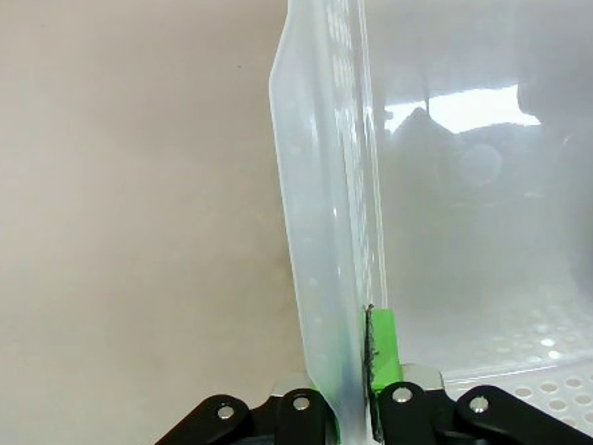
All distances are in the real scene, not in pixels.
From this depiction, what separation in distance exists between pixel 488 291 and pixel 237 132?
0.420 feet

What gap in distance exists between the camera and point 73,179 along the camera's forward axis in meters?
0.20

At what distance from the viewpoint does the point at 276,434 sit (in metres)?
0.09

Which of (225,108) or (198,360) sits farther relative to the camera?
(198,360)

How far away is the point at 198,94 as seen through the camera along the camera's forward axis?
0.608 feet

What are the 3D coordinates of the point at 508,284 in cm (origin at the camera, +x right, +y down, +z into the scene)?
(9.4, 2.9, 20.2)

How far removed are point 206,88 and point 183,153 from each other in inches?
1.12

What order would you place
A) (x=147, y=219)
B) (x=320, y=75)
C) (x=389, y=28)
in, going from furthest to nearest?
(x=147, y=219), (x=389, y=28), (x=320, y=75)

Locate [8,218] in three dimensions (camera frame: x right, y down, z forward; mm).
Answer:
(-140, 0, 210)

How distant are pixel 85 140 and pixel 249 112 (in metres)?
0.07

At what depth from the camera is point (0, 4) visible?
0.582 feet

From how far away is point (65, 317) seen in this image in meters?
0.22

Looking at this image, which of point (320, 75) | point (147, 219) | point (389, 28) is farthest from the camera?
point (147, 219)

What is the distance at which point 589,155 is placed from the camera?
7.13 inches

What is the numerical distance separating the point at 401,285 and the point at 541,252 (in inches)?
2.55

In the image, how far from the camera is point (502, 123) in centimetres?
18.1

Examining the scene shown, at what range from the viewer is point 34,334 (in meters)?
0.23

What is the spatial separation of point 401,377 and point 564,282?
13.5 cm

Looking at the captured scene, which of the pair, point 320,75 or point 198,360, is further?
point 198,360

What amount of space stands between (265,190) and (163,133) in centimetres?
4.8

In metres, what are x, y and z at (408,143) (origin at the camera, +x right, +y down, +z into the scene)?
(0.044, -0.031, 0.186)

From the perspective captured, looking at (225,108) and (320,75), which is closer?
(320,75)

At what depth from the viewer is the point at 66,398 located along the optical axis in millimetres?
243
